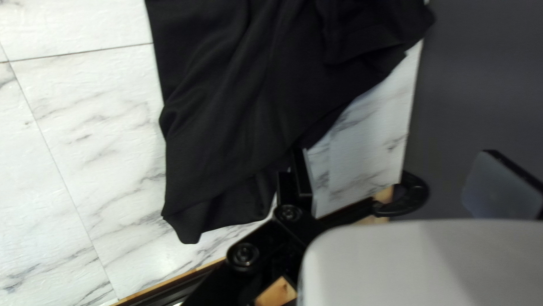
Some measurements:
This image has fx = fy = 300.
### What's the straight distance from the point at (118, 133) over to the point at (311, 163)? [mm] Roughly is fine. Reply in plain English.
It's about 242 mm.

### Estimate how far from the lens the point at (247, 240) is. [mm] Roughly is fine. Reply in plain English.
100 mm.

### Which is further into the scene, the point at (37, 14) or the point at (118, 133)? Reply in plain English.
Looks like the point at (118, 133).

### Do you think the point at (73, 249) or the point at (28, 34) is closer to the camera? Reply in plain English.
I'd say the point at (28, 34).

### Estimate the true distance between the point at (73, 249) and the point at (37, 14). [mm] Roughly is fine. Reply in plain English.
219 mm or so.

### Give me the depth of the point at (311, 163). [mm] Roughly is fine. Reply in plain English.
Approximately 408 mm.

